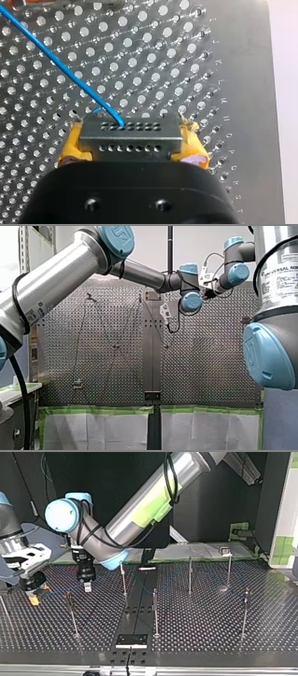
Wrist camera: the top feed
- the grey connector at (x=131, y=132) depth (from camera): 11.8 cm.
- camera-to-pixel (x=97, y=63) distance: 29.0 cm.
- sensor-to-pixel (x=248, y=126) distance: 30.6 cm.
- pixel (x=68, y=18) depth from viewpoint: 27.6 cm.
- 3D dist the grey connector at (x=131, y=132) to pixel (x=248, y=126): 21.9 cm.
